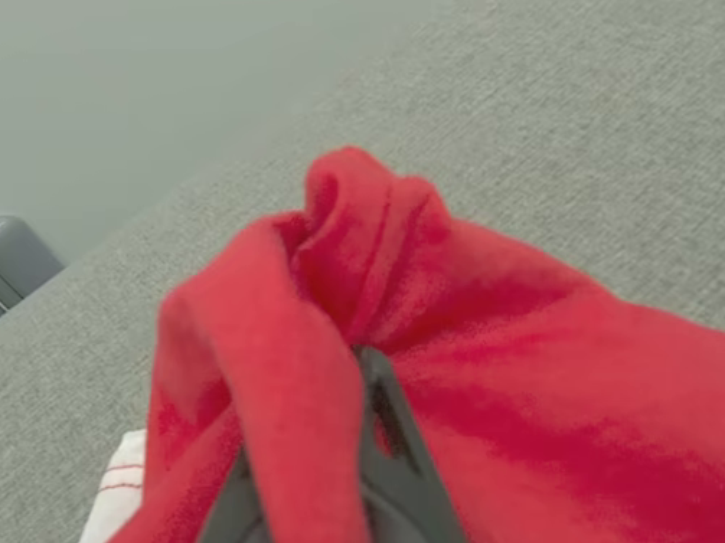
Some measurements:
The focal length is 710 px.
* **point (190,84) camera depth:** 60.3cm.
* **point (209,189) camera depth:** 27.8cm.
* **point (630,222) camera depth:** 19.3cm.
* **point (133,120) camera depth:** 58.3cm.
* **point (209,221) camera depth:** 25.7cm.
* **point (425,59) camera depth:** 28.7cm.
